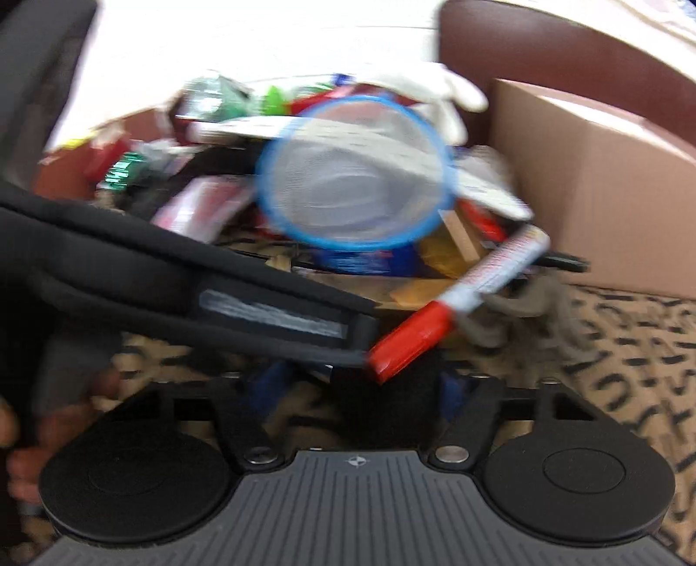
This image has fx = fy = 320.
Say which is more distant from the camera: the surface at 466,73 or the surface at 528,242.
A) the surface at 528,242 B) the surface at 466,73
B) the surface at 466,73
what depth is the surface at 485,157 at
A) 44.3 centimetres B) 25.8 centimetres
B) 25.8 centimetres
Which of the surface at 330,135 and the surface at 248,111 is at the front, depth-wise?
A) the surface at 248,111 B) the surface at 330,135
B) the surface at 330,135
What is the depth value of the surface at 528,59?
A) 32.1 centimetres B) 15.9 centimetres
A) 32.1 centimetres
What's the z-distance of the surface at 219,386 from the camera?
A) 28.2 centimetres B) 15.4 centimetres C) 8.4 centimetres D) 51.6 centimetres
C) 8.4 centimetres
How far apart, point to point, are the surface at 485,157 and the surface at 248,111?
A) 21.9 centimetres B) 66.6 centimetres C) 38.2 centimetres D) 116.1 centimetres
A) 21.9 centimetres
